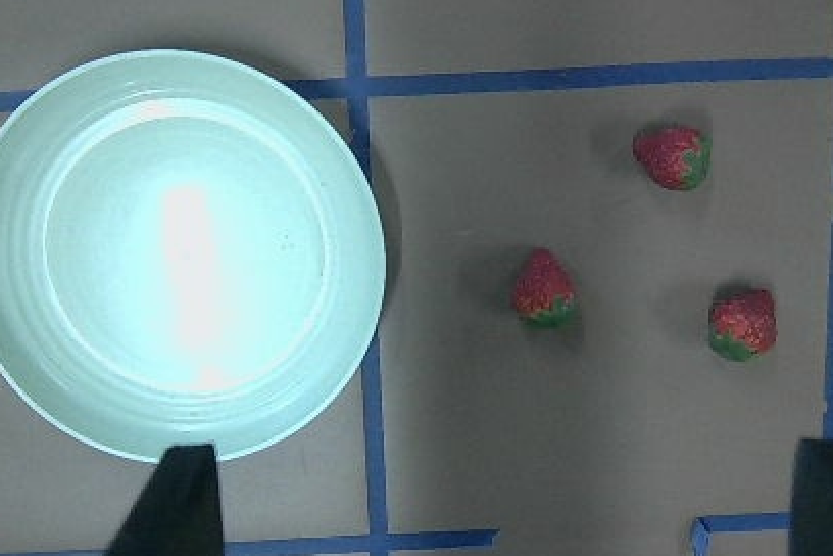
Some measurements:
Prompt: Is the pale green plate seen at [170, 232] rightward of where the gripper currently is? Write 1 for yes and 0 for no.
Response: 0

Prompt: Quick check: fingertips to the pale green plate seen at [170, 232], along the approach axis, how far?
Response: 30.1 cm

